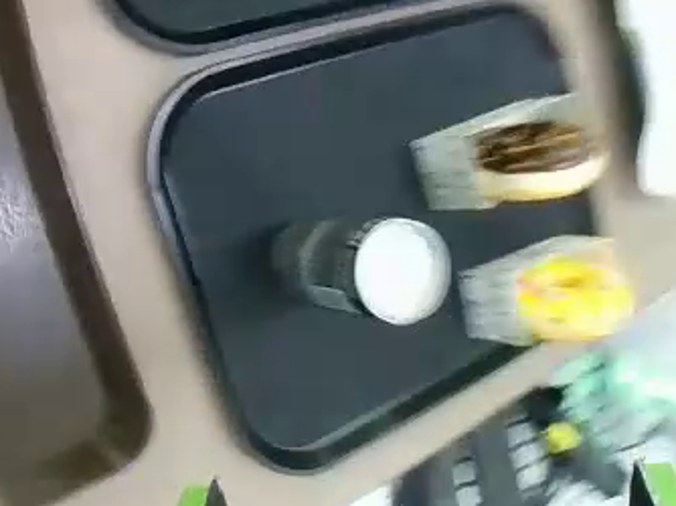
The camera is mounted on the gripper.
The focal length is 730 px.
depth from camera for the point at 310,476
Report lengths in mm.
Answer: The depth is 480 mm.
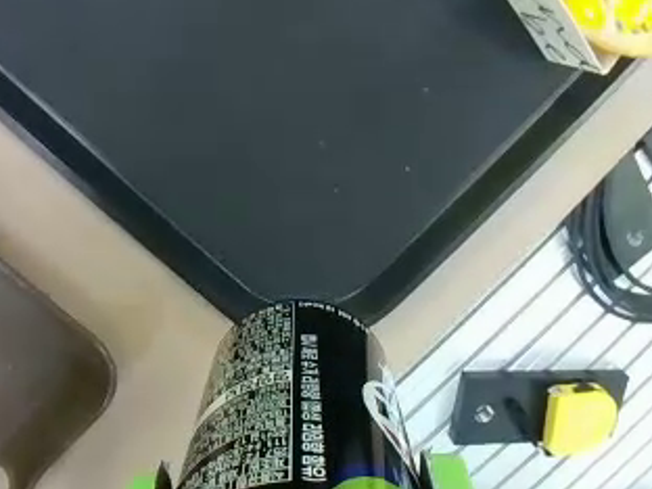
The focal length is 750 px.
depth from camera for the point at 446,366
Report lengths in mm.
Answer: The depth is 577 mm.
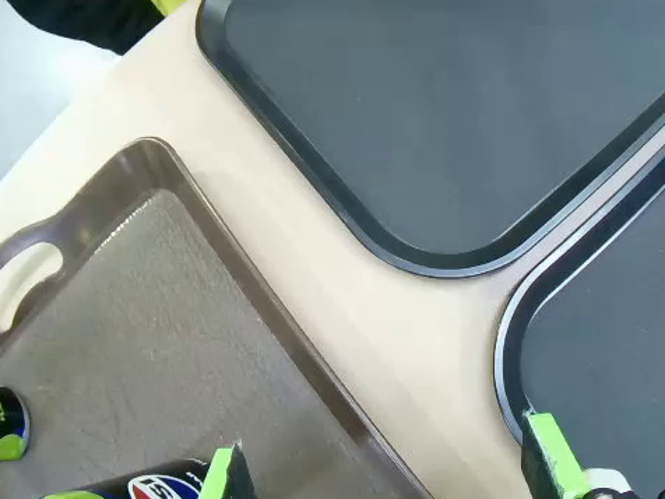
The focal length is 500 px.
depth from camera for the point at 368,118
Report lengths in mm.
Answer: The depth is 269 mm.
